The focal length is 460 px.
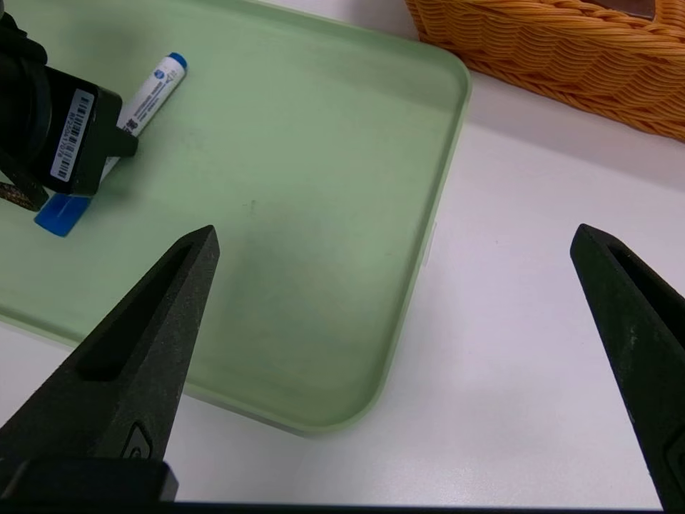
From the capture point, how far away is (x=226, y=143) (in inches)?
12.24

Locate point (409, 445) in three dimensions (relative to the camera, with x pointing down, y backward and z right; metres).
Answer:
(0.097, -0.237, 0.035)

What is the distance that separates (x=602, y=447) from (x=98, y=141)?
297mm

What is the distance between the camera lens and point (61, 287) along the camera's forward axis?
0.271 m

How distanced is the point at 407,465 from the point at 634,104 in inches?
10.55

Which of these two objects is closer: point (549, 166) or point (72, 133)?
point (72, 133)

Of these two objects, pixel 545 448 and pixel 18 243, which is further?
pixel 18 243

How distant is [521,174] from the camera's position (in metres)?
0.302

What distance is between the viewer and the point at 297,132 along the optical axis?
0.315m

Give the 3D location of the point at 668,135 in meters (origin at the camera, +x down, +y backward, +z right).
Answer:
(-0.083, -0.311, 0.224)

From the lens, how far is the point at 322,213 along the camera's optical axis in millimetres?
290

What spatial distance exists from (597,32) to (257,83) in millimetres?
215

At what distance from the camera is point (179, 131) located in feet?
1.033

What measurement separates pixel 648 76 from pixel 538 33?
2.73 inches

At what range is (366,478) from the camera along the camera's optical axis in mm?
231

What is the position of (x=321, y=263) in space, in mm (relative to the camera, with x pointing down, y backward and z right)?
(4, -276, -12)

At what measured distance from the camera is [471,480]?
0.230 metres

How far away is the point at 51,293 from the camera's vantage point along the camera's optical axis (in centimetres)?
27.0

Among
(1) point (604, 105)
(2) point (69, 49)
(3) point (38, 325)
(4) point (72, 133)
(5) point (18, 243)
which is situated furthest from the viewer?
(2) point (69, 49)

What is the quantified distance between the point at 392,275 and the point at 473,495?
4.83 inches

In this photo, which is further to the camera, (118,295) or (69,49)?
(69,49)

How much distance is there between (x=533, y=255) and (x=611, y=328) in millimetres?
193

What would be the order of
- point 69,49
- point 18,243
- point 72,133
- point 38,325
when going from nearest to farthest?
point 72,133
point 38,325
point 18,243
point 69,49
